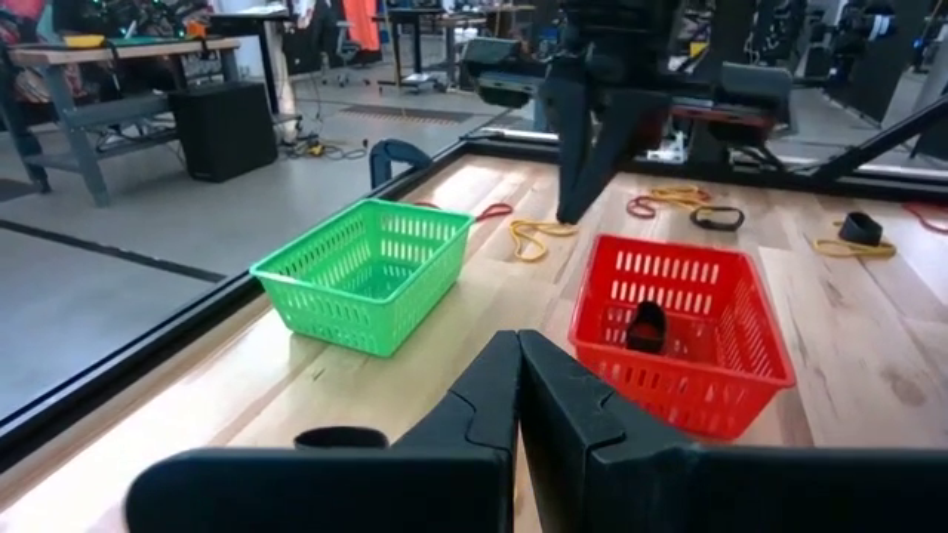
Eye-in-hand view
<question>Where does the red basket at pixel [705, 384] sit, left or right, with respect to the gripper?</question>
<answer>I'd say right.</answer>
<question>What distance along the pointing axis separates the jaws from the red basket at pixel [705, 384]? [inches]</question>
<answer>Roughly 4.6 in.</answer>
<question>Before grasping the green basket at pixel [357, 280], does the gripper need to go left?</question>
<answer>yes</answer>
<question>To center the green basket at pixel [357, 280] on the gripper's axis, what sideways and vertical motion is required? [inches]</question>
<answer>Move the gripper 4.6 in to the left and 3.8 in down.</answer>
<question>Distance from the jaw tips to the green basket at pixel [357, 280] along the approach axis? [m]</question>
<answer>It's 0.299 m.</answer>
